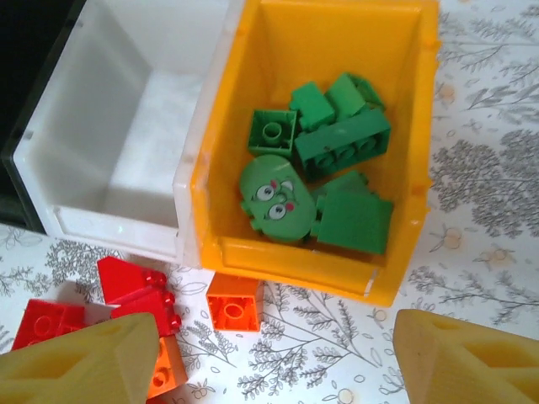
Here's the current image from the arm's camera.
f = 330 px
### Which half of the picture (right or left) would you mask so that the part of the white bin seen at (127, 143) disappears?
left

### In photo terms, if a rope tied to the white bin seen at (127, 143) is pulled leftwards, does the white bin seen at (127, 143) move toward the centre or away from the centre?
away from the centre

